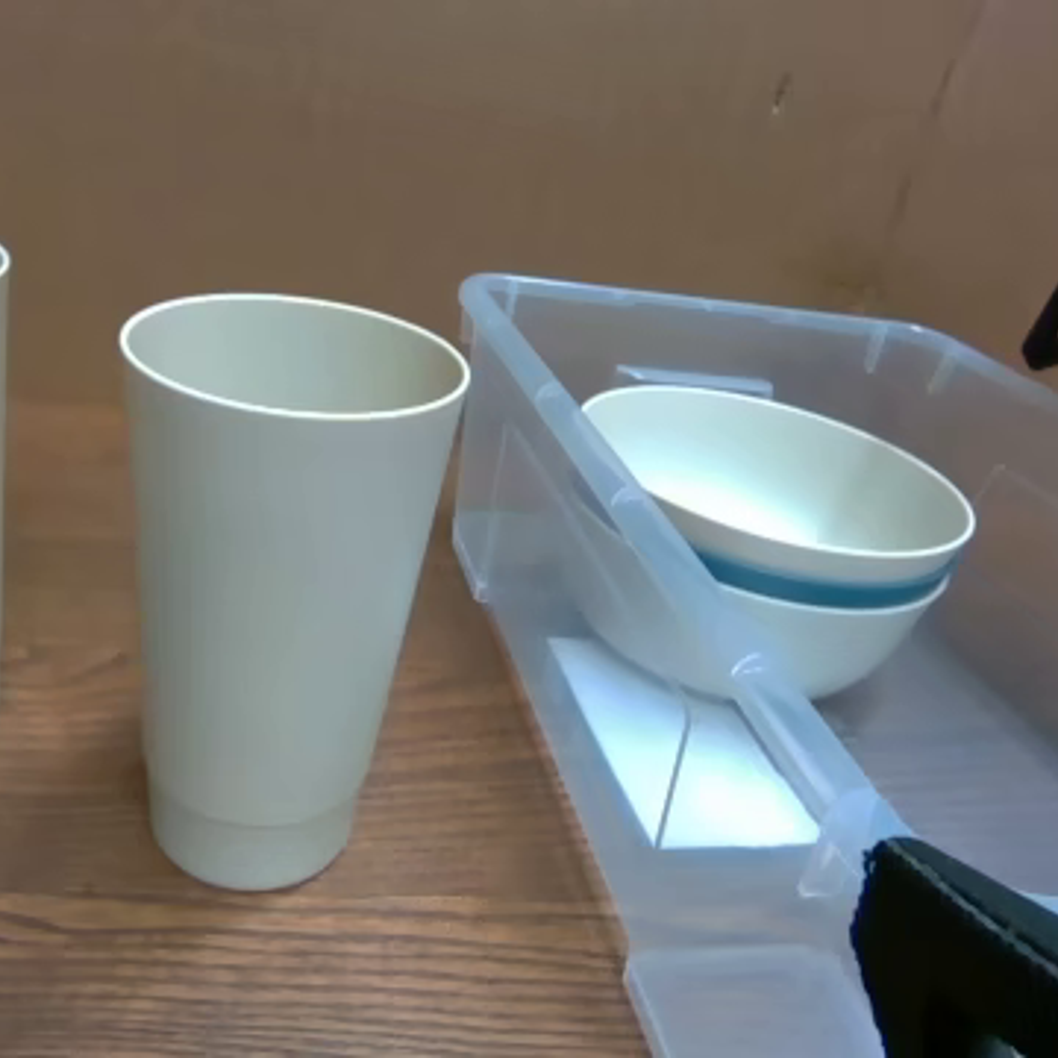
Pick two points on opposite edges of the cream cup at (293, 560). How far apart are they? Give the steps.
Physical size ≈ 18.1 cm
Endpoints: (293, 298), (293, 883)
Size in the image = 883 − 298 = 585 px
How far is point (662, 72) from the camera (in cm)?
53.3
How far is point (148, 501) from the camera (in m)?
0.239
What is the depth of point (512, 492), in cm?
42.6
